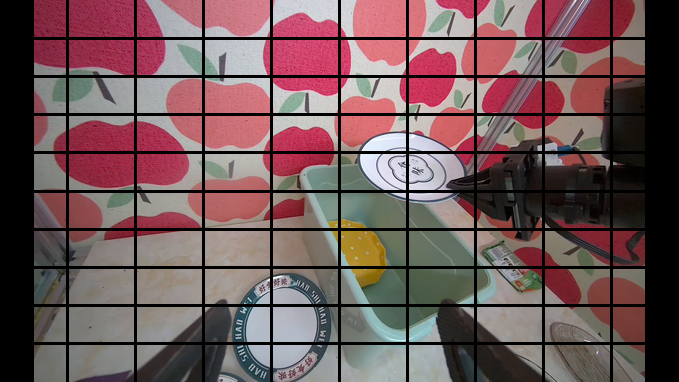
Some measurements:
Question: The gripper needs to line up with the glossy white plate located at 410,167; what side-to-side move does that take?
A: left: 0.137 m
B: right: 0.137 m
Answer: B

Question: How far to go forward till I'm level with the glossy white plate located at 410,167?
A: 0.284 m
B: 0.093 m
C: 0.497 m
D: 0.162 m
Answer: A

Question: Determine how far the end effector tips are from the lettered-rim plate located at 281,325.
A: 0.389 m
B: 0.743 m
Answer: A

